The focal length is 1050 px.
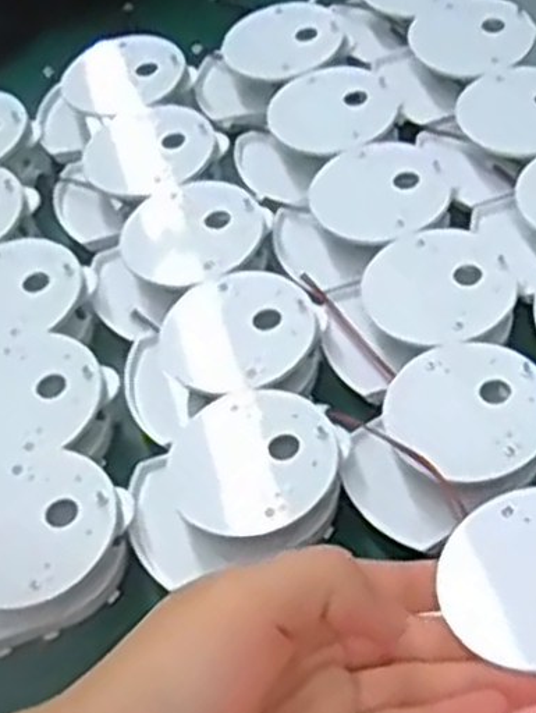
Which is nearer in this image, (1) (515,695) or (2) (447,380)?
(1) (515,695)

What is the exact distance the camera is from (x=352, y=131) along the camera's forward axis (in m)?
0.504

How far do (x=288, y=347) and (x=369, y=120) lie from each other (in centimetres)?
14.5

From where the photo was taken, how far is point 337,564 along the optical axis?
27.9cm

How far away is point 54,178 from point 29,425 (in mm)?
176

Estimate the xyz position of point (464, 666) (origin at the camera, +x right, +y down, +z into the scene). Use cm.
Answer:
(5.9, 9.3, 30.9)

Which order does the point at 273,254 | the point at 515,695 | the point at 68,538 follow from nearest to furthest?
1. the point at 515,695
2. the point at 68,538
3. the point at 273,254

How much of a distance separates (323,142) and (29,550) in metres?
0.235

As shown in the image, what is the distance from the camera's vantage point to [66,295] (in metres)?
0.464

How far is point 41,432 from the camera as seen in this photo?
417 mm

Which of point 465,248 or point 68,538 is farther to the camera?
point 465,248

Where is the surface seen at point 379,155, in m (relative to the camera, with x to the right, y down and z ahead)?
(0.052, -0.093, 0.486)

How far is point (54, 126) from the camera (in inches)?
22.49

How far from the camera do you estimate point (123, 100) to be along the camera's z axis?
1.810 feet

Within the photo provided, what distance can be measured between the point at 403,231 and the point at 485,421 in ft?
0.357

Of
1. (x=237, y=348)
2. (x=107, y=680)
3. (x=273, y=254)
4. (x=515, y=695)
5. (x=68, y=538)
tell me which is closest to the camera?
(x=107, y=680)

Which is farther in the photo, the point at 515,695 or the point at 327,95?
the point at 327,95

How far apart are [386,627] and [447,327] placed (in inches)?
6.39

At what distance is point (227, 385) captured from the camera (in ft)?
1.374

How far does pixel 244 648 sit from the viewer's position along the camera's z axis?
26.6 centimetres

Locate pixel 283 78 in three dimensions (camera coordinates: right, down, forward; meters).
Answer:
(0.008, -0.139, 0.535)

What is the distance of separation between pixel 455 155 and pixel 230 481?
0.215m

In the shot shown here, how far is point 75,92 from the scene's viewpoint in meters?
0.572
